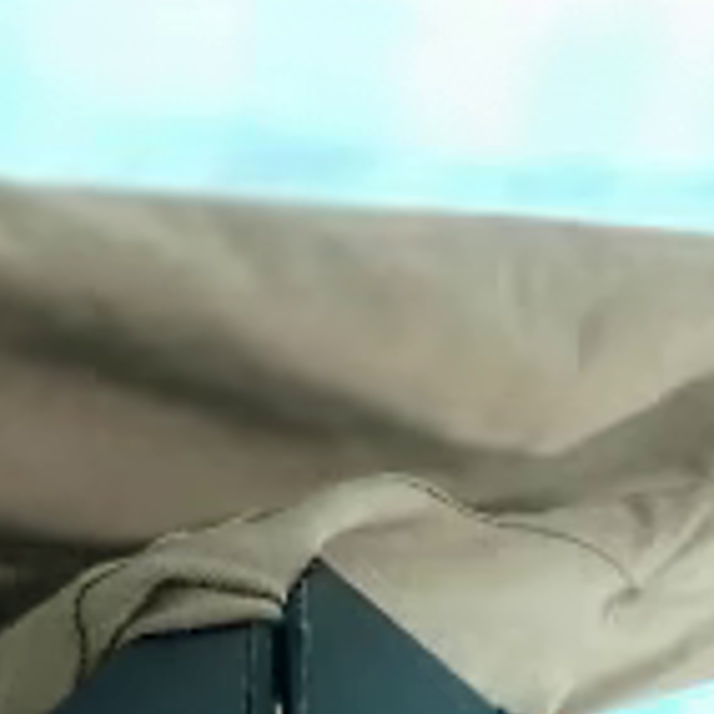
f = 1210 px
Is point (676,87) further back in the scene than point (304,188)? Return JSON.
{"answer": true}

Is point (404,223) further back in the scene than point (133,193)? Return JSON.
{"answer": true}

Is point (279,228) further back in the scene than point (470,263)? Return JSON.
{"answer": false}

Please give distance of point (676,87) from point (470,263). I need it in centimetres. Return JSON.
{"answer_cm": 7.0}

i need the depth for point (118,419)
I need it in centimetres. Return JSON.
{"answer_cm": 22.6}

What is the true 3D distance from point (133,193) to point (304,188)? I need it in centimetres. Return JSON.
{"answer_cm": 3.8}

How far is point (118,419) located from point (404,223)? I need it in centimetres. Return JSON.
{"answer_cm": 7.4}

